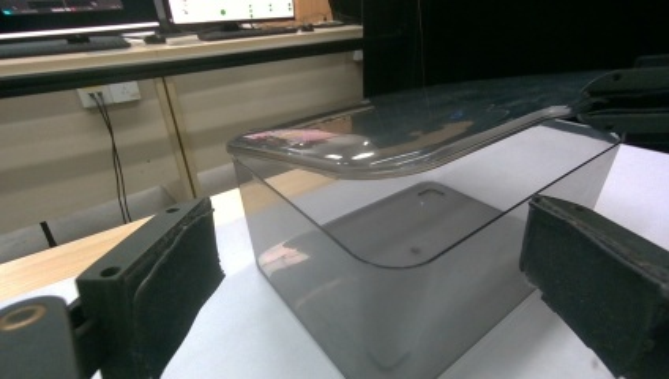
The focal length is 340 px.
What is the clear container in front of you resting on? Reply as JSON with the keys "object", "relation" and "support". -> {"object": "clear container", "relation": "on", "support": "white surface"}
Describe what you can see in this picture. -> A transparent box with its lid tilted partly open sits on a white surface between two dark gripper fingers, with a desk holding monitors in the background.
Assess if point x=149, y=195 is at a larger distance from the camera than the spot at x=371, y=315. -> yes
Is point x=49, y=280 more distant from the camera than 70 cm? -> no
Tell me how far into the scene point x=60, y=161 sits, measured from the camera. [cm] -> around 111.7 cm
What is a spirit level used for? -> A spirit level is used to check whether a surface is perfectly horizontal or vertical.
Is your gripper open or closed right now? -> It is open.
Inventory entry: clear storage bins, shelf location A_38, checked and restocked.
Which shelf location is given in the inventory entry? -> The shelf location is A_38.
